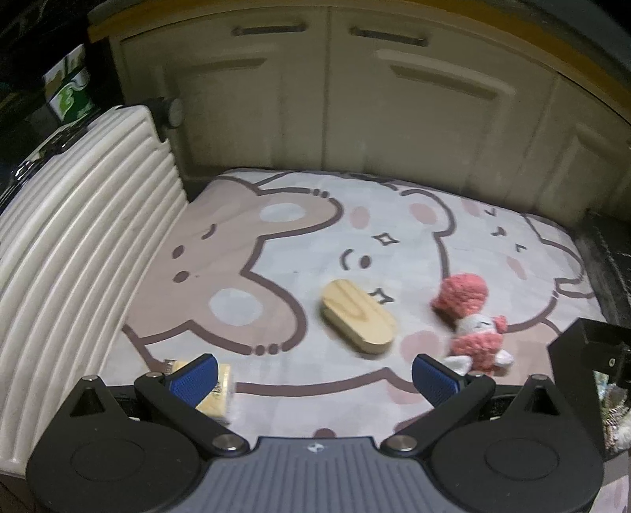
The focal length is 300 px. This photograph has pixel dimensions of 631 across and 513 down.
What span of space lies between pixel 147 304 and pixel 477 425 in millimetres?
376

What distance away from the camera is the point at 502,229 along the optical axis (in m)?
0.422

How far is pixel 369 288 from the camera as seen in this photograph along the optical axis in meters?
0.343

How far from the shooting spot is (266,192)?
0.448 meters

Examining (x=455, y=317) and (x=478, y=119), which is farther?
(x=478, y=119)

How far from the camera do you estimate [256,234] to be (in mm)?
397

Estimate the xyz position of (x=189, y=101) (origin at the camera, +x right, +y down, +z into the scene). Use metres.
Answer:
(-0.211, -0.315, 0.389)

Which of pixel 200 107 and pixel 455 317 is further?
pixel 200 107

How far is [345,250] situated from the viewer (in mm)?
378

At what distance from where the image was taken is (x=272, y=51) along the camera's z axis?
31.8cm

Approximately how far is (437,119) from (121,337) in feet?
1.770

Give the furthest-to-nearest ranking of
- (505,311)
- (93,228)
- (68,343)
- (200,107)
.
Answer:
(200,107), (505,311), (93,228), (68,343)

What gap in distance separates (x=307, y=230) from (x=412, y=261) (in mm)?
148

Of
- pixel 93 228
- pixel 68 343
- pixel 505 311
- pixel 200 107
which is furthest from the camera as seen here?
pixel 200 107

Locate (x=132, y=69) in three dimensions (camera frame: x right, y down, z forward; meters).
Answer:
(-0.311, -0.374, 0.323)

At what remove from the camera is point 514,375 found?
0.276 metres

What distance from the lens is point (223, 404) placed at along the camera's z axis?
23.7cm

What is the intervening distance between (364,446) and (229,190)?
0.470 m

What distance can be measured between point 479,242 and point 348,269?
22.3cm

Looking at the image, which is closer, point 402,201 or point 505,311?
point 505,311

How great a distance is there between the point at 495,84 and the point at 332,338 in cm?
42.9

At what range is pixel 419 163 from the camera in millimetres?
445

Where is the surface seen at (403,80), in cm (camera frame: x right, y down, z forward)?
(12.6, -29.8, 33.1)
